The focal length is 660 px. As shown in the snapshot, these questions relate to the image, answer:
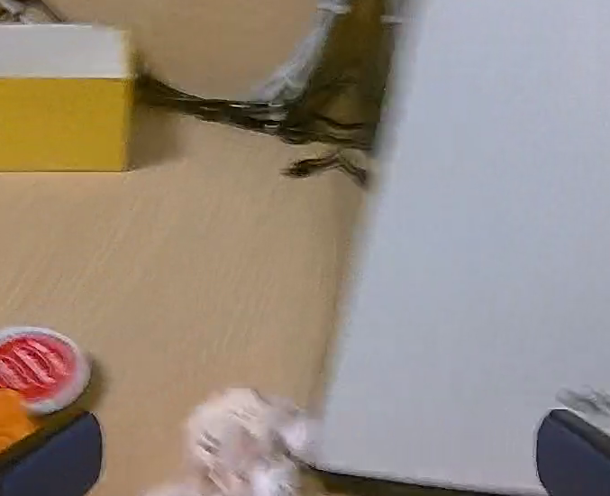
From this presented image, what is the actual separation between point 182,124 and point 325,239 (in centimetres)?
23.1

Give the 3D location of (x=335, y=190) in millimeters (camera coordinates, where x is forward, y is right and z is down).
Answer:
(585, 26, -49)

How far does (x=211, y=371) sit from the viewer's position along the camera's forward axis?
0.37 metres

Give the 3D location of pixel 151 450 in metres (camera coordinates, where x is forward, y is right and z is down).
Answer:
(0.312, -0.073, 0.096)

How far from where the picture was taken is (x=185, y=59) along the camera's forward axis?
0.68 meters

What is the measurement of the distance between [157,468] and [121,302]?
13.5cm

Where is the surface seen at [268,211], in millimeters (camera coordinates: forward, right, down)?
(532, -29, -28)

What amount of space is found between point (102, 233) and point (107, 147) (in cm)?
9.9

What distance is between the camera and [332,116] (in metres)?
0.68

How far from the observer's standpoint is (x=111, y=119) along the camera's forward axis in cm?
52.5

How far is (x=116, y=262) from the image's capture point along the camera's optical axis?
44.4 cm

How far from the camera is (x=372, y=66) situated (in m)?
0.65

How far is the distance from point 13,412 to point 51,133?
0.30 meters

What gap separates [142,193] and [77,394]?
0.814 feet

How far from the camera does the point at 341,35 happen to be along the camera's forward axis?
0.64 m

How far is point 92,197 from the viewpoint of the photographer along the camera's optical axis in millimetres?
511

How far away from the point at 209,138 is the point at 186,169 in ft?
0.24

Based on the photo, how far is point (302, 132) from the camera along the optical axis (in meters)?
0.67
